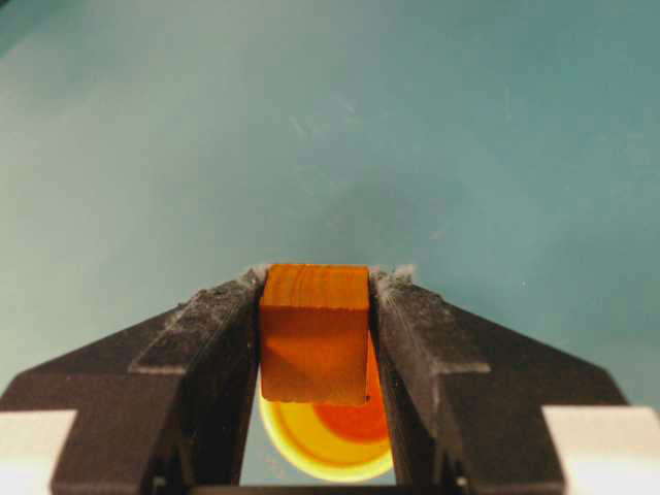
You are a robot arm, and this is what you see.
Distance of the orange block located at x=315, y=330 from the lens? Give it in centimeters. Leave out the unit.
13
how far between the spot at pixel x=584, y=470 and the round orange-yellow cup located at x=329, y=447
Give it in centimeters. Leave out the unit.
16
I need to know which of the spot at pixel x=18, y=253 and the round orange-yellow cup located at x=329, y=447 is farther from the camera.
spot at pixel x=18, y=253
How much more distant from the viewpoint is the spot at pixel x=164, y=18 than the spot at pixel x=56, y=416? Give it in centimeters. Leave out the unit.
25
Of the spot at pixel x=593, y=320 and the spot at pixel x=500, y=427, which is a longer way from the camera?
spot at pixel x=593, y=320
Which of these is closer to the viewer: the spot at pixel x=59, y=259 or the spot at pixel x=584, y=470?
spot at pixel x=584, y=470
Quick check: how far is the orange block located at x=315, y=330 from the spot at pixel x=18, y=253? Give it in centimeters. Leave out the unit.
23
